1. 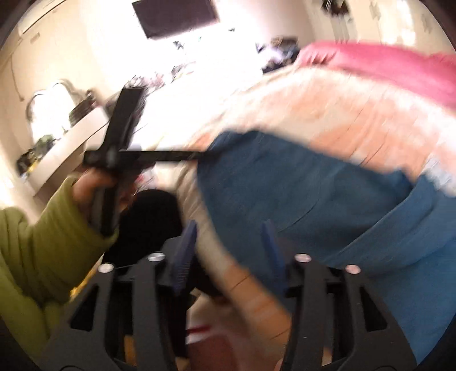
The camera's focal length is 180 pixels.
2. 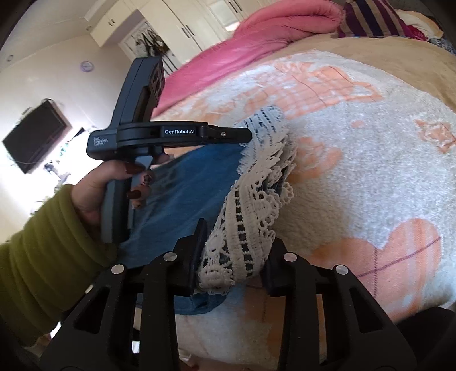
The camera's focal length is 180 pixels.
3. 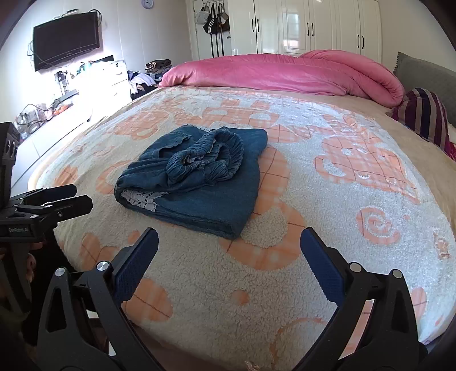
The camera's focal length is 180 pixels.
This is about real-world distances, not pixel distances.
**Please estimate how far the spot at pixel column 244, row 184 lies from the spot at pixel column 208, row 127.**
9.1 inches

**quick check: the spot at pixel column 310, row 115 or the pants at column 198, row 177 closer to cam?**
The pants at column 198, row 177

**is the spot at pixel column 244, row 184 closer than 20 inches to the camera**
Yes

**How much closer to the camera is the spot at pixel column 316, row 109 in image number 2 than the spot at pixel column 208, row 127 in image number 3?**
8.3 inches

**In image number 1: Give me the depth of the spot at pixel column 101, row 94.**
42.5 inches

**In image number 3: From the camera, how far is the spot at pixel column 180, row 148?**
9.9 inches

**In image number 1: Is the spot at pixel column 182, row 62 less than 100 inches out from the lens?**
Yes

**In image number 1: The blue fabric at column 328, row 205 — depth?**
6.9 inches

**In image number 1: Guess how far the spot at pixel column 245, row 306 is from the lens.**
6.2 inches

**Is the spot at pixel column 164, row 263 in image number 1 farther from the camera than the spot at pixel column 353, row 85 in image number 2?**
No

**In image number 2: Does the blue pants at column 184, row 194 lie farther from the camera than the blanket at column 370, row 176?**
Yes

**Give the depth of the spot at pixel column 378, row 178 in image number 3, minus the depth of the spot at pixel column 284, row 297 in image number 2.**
5.3 inches

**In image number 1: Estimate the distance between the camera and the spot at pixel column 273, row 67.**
56.4 inches

